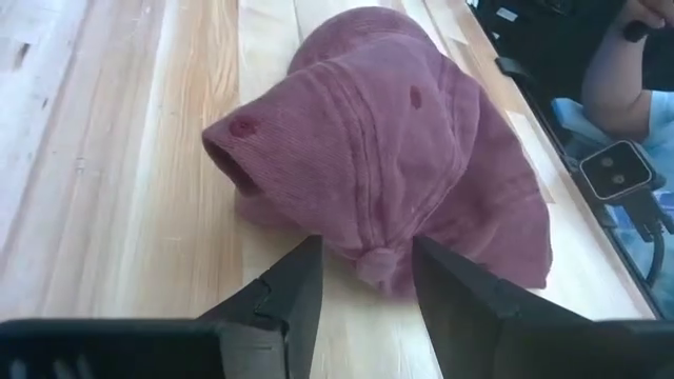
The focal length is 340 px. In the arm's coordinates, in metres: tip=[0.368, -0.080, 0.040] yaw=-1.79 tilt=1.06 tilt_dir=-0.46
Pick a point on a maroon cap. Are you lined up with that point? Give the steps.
Maroon cap: at (371, 157)
Spot straight below the gripper: (316, 305)
Offset right in the image ≈ -0.004 m
Offset up in the image ≈ 0.030 m
Image right, in the arm's axes = (cos(yaw), sin(yaw)) = (cos(-1.79), sin(-1.79)) = (-0.217, -0.976)
Image up, in the arm's axes = (-sin(yaw), cos(yaw)) = (0.976, -0.217)
Move = offset right × image right + offset up × image up = -0.004 × (-0.217, -0.976) + 0.030 × (0.976, -0.217) = (0.030, -0.003) m
Goal = tip + move = (0.368, -0.080) + (0.030, -0.003) = (0.398, -0.083) m
Length of the move = √(0.030² + (-0.003)²) = 0.030 m
Lined up (within 0.02 m)? 0.030 ≥ 0.02, so no
